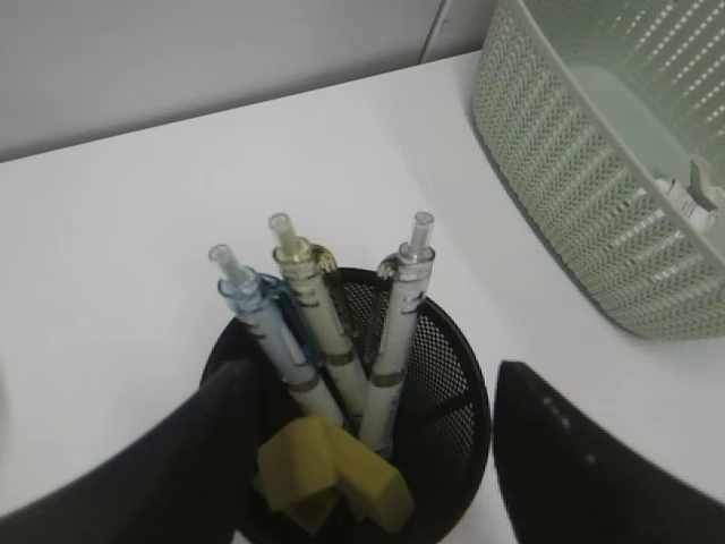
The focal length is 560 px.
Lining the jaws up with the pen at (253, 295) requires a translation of 3 cm to the left and 1 cm up.
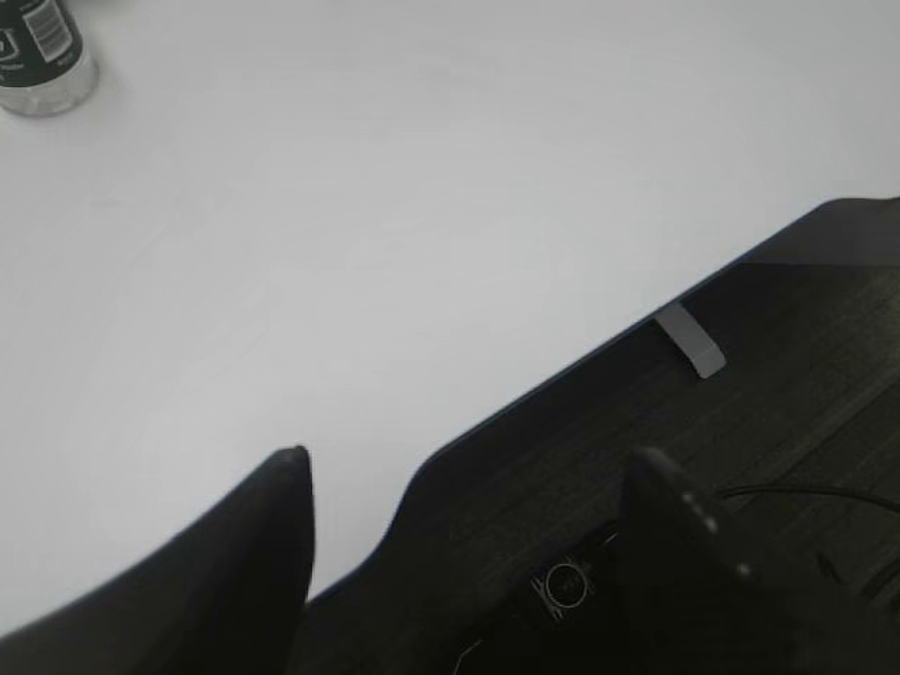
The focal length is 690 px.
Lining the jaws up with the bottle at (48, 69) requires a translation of 22 cm to the left and 6 cm up.
